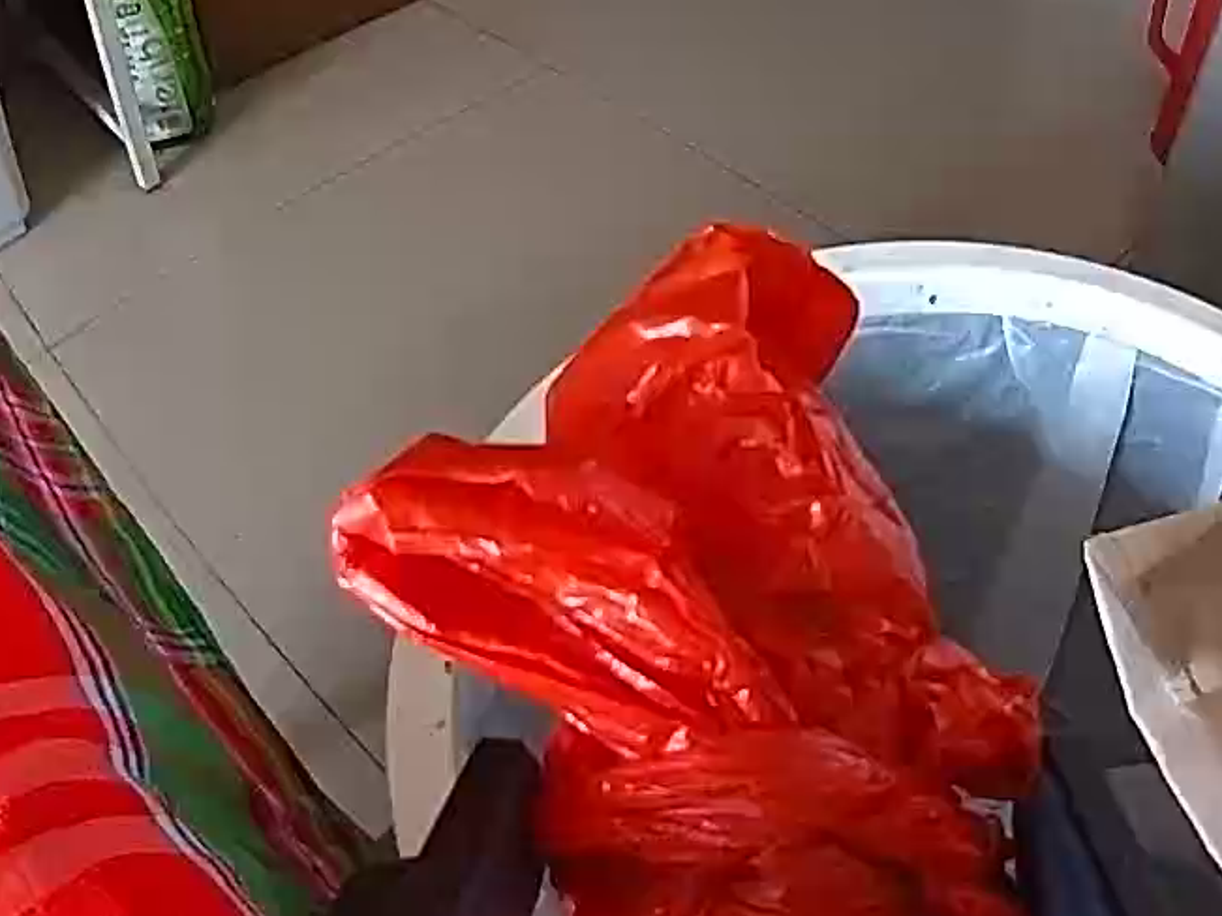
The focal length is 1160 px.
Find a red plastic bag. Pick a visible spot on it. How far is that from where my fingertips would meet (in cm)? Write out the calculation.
Where the fingertips would meet: at (770, 767), depth ≈ 13.1 cm
Red plastic bag: at (701, 577), depth ≈ 10.7 cm
Ahead = object depth - fingertip depth = 10.7 - 13.1 = -2.4 cm
Right of the fingertips ≈ -0.6 cm
Down from the fingertips ≈ -2.4 cm
Total distance = √(ahead² + right² + down²) = √((-2.4)² + (-0.6)² + (-2.4)²) = 3.4 cm
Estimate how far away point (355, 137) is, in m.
1.062
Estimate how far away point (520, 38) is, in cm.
119.6
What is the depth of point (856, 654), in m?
0.112
